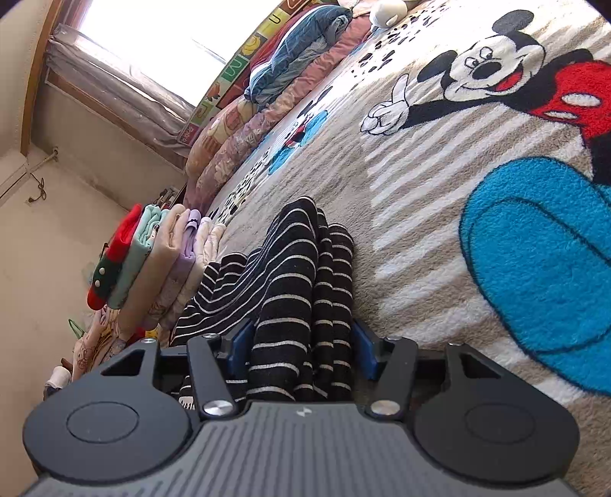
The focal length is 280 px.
Operator: How far is the spot at (298,57) from where the picture was taken? Spell it out.
Robot: ninety centimetres
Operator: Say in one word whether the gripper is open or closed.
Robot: Open
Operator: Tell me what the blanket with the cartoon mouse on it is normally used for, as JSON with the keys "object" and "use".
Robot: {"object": "blanket", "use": "covering a bed and keeping people warm"}
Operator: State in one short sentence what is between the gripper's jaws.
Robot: A folded black fabric item with white stripes is between the jaws.
